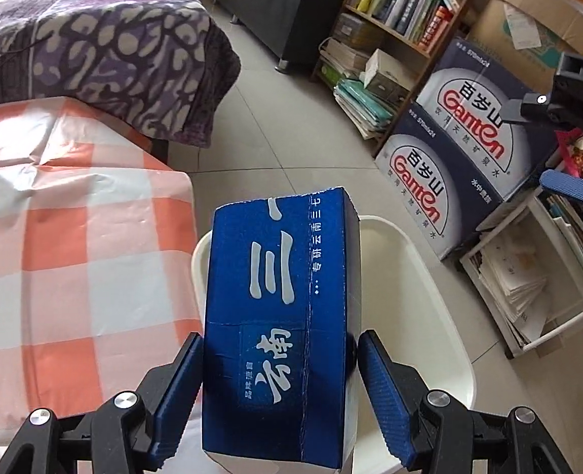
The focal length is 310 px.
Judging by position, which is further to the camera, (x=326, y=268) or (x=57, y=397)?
(x=57, y=397)

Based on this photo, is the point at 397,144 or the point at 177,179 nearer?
the point at 177,179

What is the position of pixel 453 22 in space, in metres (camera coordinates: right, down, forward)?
(0.405, -0.546, 0.566)

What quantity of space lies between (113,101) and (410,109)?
701 mm

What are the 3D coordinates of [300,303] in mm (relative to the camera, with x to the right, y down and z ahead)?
(3, 22, 104)

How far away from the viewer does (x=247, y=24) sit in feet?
4.139

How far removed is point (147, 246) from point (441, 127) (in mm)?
730

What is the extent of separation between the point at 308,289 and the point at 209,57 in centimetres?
48.4

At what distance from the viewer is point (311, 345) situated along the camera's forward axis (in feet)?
0.324

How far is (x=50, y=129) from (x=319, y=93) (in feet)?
3.335

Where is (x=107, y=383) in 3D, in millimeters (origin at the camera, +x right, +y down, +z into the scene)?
(-112, 87, 150)

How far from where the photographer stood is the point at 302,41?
100.7 centimetres

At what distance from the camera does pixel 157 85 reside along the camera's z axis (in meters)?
0.377

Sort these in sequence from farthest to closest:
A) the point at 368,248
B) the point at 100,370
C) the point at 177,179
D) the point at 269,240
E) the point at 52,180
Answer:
the point at 368,248, the point at 177,179, the point at 52,180, the point at 100,370, the point at 269,240

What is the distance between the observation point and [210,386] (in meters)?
0.102

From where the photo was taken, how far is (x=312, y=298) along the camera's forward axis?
10.3 cm

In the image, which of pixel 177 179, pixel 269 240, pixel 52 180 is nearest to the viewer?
pixel 269 240

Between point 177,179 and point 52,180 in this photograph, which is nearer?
point 52,180

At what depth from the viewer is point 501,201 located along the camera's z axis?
569 mm

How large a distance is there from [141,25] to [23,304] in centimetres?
40.0

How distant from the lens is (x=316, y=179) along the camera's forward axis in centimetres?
76.3

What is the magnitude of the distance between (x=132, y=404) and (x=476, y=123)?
2.539ft

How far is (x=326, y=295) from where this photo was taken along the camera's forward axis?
103 mm
